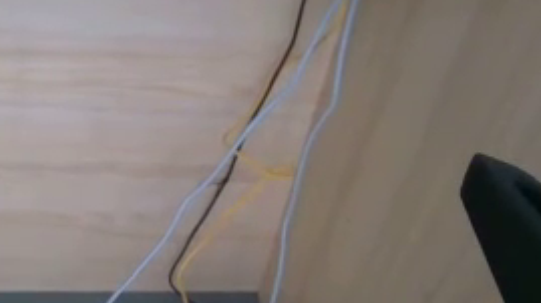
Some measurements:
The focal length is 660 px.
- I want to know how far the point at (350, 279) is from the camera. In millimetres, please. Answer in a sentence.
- I'd say 834 mm.
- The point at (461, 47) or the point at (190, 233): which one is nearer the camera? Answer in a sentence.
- The point at (461, 47) is in front.
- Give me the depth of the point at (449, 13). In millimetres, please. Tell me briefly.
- Maybe 651 mm.
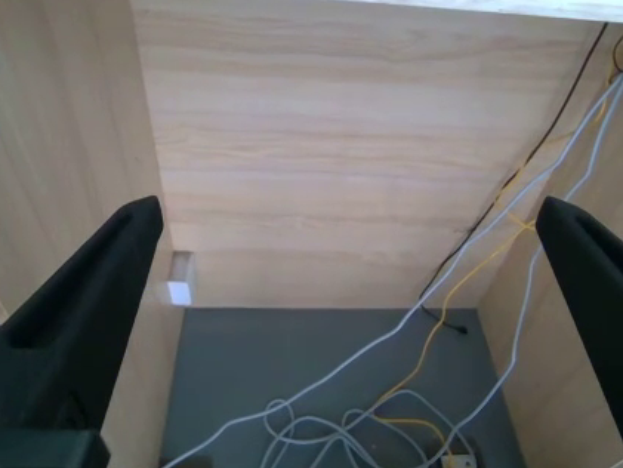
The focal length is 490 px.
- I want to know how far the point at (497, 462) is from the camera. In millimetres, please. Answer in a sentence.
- I'd say 1035 mm.
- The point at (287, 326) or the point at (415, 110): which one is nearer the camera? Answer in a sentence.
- The point at (415, 110) is in front.
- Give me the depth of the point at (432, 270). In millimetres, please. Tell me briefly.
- Maybe 1130 mm.
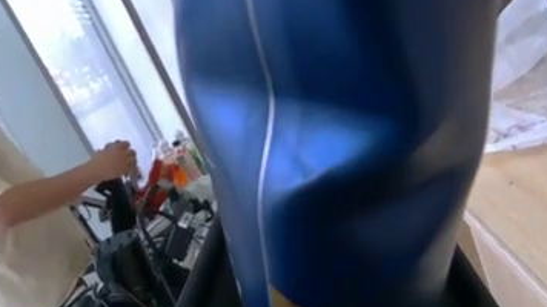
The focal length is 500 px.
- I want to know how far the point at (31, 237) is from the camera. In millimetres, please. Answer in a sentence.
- I'd say 1317 mm.
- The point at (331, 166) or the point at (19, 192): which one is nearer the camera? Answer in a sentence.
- The point at (331, 166) is in front.
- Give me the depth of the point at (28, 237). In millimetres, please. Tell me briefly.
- Maybe 1310 mm.
